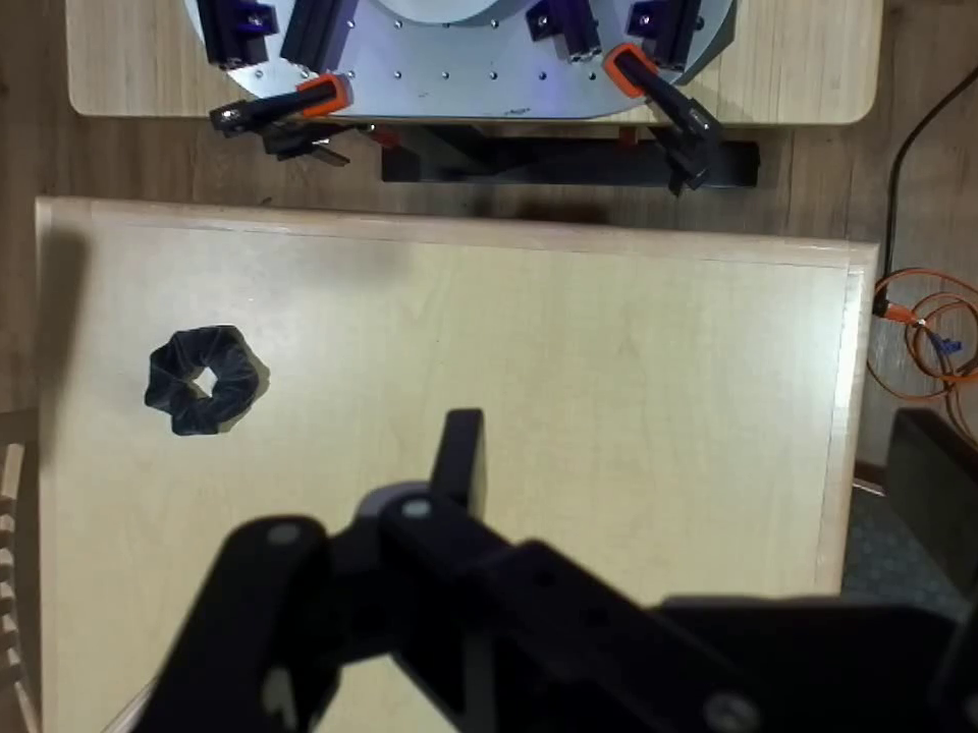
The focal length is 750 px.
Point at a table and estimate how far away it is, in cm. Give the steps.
Location: (610, 346)
Opposite edges: (42, 465), (852, 465)
Size in pixels = 852 − 42 = 810 px
Physical size ≈ 74.9 cm
Distance = focal length × physical size ÷ size in pixels = 750 × 74.9 ÷ 810 = 69.4 cm
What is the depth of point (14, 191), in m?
1.55
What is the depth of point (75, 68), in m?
0.66
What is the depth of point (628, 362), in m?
0.64
